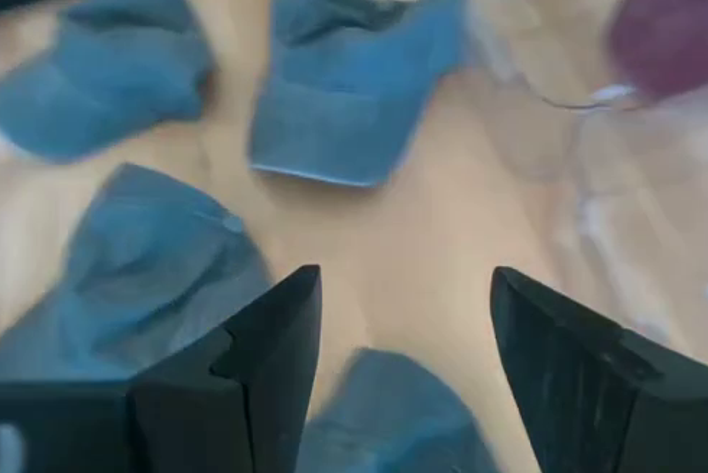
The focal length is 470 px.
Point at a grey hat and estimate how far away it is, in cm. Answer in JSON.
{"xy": [113, 81], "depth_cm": 40.6}
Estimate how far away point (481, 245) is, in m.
0.36
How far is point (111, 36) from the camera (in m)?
0.41
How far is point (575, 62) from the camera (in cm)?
41.5
